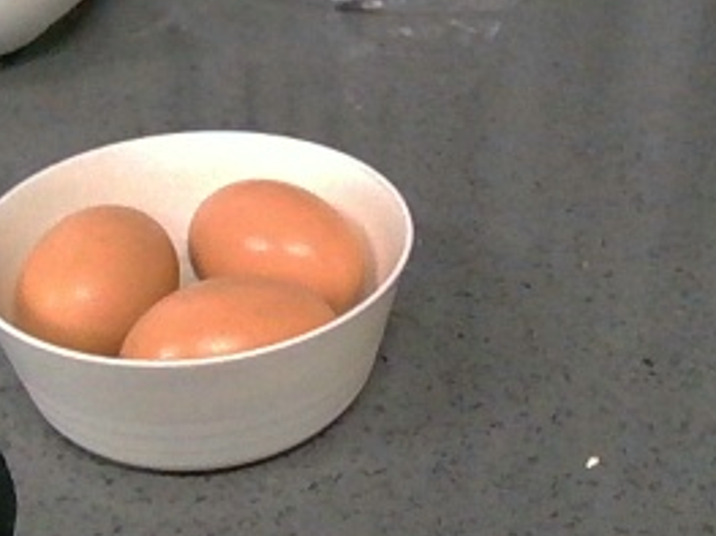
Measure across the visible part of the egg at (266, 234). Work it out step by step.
True span ≈ 5.1 cm
Opposite edges: (195, 216), (366, 261)
Span in the image = √((366 - 195)² + (261 - 216)²) = 177 px
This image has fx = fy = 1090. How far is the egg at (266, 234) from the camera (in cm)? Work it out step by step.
Distance from the camera = focal length · true span / span in the image = 1090 · 5.1 / 177 = 31.4 cm
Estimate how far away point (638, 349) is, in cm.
31.9
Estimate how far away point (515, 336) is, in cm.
32.6
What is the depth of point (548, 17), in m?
0.571
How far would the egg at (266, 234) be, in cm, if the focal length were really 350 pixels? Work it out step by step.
Distance from the camera = focal length · true span / span in the image = 350 · 5.1 / 177 = 10.1 cm
